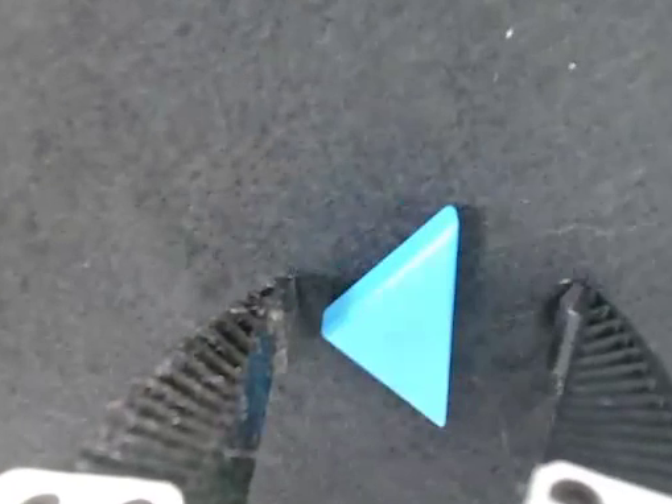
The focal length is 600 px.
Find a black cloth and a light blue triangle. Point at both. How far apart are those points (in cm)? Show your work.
Black cloth: pixel (181, 69), depth ≈ 10.3 cm
Light blue triangle: pixel (402, 315), depth ≈ 11.7 cm
Gap across the image ≈ 6.0 cm
Depth gap = 11.7 − 10.3 = 1.4 cm
Straight-line distance = √(gap across the image² + depth gap²) = √(6.0² + 1.4²) = 6.2 cm
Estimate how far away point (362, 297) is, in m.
0.12
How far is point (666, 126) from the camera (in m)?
0.10
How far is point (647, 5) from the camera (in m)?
0.09
